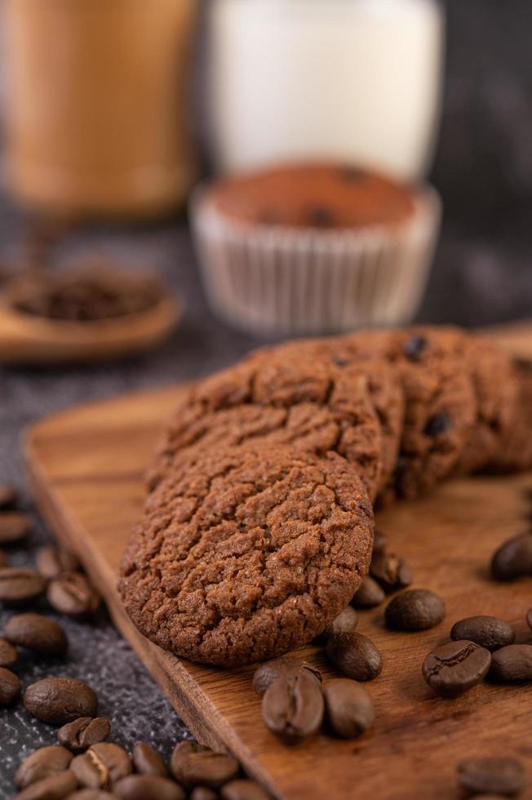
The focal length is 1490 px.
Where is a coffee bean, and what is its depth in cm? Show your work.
Position in the image: (293, 707)
Edge pixels: (284, 740), (303, 672)
Apparent span = √((303 − 284)² + (740 − 672)²) = 71 px
Actual span ≈ 1.1 cm
Depth = focal length × actual span / apparent span = 1490 × 1.1 / 71 = 23.1 cm
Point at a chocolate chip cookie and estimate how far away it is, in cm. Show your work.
Position in the image: (246, 552)
Edge pixels: (129, 613), (366, 493)
Apparent span = √((366 − 129)² + (613 − 493)²) = 266 px
Actual span ≈ 4.7 cm
Depth = focal length × actual span / apparent span = 1490 × 4.7 / 266 = 26.3 cm
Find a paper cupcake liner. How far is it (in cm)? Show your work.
Position in the image: (314, 272)
Edge pixels: (201, 274), (429, 267)
Apparent span = √((429 − 201)² + (274 − 267)²) = 228 px
Actual span ≈ 6.7 cm
Depth = focal length × actual span / apparent span = 1490 × 6.7 / 228 = 43.8 cm
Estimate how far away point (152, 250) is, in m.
0.523
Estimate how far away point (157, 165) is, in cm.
52.7
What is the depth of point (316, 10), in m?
0.501
